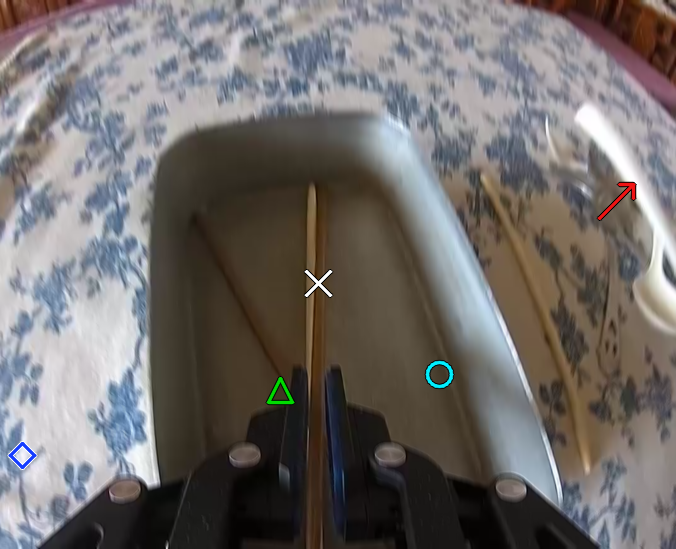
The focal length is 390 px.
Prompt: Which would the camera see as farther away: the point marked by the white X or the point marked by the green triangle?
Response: point marked by the white X

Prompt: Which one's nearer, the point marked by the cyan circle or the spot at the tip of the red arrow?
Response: spot at the tip of the red arrow

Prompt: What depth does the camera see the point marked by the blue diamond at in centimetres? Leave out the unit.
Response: 12.7

